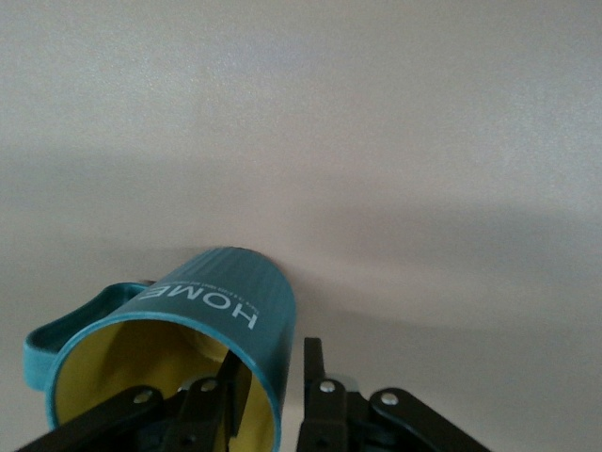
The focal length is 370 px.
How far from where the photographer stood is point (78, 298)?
22.3 cm

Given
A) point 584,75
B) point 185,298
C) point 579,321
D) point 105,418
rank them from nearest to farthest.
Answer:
point 105,418 < point 185,298 < point 584,75 < point 579,321

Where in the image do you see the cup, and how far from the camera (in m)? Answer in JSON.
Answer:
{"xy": [216, 315], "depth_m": 0.123}

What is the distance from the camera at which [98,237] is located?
0.214 m

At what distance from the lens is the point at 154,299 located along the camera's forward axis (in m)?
0.124

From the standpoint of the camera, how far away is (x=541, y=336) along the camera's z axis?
0.671 ft

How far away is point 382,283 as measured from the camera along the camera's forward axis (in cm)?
20.6

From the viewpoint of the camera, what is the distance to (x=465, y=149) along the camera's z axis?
187mm

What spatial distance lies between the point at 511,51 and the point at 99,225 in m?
0.239

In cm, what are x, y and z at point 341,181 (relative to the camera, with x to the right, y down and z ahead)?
(2.1, -2.5, 19.5)

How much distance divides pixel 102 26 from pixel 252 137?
9.6 centimetres

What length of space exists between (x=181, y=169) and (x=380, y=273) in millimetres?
125

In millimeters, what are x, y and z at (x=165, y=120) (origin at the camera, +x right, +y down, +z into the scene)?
(-75, -58, 196)

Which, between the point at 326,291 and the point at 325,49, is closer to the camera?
the point at 325,49

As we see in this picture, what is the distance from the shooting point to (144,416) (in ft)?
0.342

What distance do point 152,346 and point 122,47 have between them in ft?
0.513

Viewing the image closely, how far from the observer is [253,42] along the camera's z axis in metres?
0.184

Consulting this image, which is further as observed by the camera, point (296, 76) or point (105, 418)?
point (296, 76)
